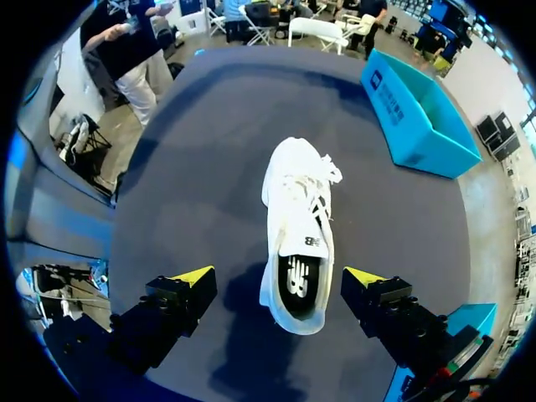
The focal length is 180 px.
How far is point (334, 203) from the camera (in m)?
0.305
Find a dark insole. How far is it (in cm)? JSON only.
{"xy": [301, 286], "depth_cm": 18.1}
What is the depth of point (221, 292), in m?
0.248
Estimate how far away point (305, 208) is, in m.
0.197
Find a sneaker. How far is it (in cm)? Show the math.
Pixel: (297, 210)
Opposite edges: (267, 233), (332, 239)
Size in pixels = √((332 - 267)² + (239 - 233)²) = 65 px
Physical size ≈ 7.2 cm
Distance from the camera = focal length × physical size / size in pixels = 180 × 7.2 / 65 = 19.9 cm
